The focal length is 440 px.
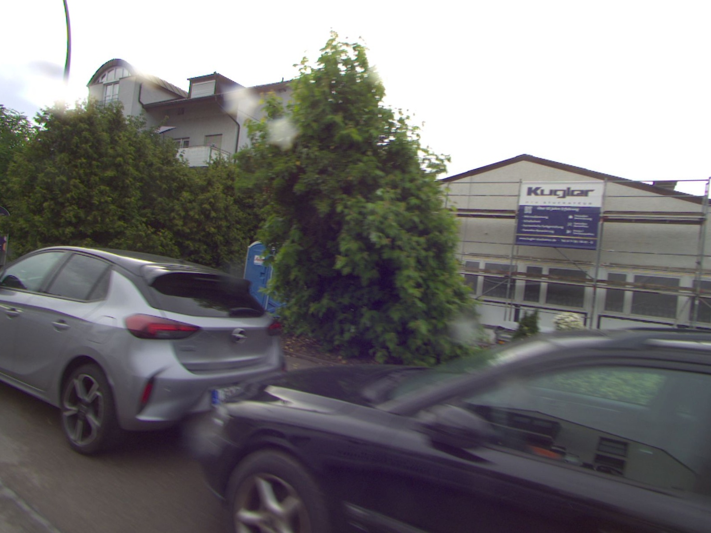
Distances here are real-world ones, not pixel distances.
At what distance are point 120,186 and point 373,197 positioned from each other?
29.4 ft

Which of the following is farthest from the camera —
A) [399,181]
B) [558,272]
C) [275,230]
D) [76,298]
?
[558,272]

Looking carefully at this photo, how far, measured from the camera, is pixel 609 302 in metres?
13.7

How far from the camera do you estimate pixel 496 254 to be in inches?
616

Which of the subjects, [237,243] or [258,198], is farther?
[237,243]

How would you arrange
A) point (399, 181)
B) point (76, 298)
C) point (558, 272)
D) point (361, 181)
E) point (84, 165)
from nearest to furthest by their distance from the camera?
point (76, 298)
point (361, 181)
point (399, 181)
point (84, 165)
point (558, 272)

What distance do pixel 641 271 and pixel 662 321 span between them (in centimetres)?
153

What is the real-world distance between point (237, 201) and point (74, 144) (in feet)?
17.8

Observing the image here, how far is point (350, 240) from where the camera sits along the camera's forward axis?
233 inches

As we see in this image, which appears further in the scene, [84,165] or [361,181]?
[84,165]

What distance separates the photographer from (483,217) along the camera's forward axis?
15.7 metres

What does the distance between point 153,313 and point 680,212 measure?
14869 millimetres

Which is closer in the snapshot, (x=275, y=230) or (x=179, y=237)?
(x=275, y=230)

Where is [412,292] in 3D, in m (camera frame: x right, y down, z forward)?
(0.78, 0.33, 5.93)

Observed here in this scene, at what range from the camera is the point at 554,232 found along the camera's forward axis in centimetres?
1366

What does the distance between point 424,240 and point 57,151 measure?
10.5 metres

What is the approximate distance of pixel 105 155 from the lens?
1210cm

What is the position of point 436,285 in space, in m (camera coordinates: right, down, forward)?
(1.21, 0.28, 6.53)

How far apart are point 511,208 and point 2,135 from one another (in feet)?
62.7

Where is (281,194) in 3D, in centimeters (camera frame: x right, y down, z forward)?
(-112, -105, 678)

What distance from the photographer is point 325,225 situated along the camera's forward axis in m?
7.03

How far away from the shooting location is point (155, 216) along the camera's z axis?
1326 centimetres

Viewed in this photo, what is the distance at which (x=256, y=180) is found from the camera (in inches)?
237
